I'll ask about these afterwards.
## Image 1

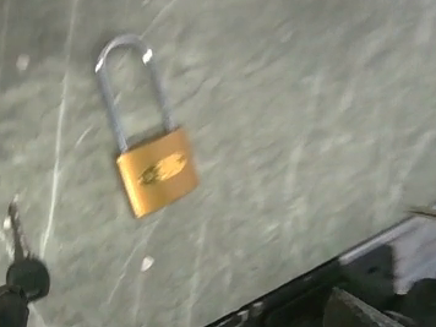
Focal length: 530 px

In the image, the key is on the left.
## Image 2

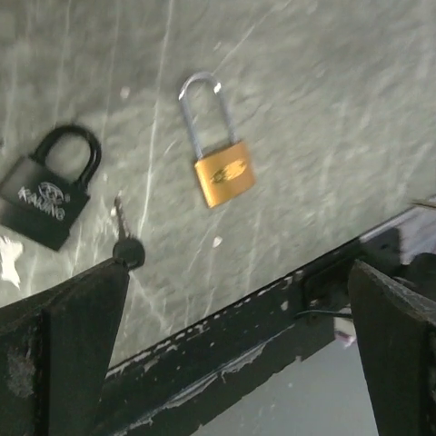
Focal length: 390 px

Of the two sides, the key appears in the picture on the left.
